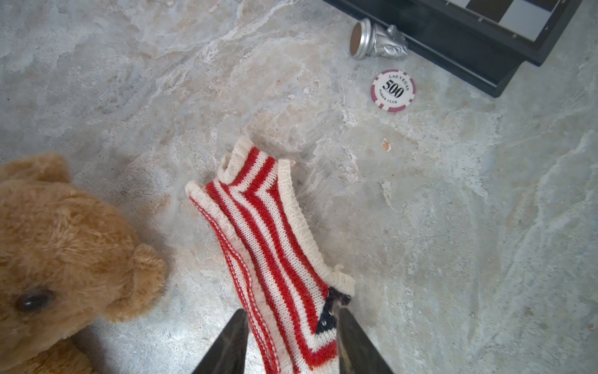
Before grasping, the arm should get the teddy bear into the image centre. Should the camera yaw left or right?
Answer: left
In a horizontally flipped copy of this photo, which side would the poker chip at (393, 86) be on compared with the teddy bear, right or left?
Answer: left
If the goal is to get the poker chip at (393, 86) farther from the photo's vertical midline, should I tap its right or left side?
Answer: left
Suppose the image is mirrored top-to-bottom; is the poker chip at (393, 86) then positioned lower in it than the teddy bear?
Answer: yes
